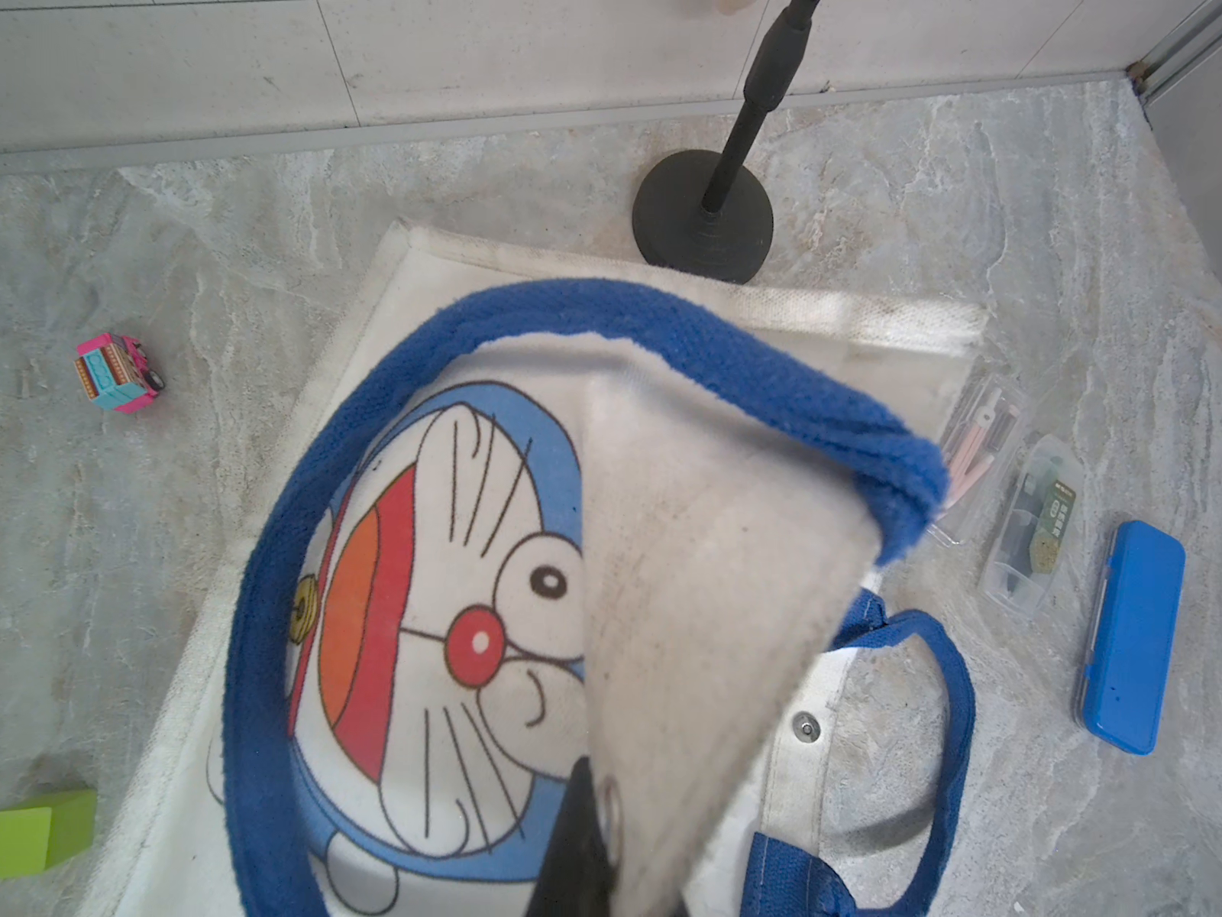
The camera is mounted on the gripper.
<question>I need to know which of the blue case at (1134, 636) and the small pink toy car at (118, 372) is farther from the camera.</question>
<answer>The blue case.</answer>
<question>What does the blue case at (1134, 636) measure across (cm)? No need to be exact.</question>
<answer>6 centimetres.</answer>
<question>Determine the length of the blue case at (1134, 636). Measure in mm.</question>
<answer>157 millimetres.</answer>
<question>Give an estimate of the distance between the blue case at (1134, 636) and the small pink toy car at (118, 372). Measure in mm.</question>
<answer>697 millimetres.</answer>
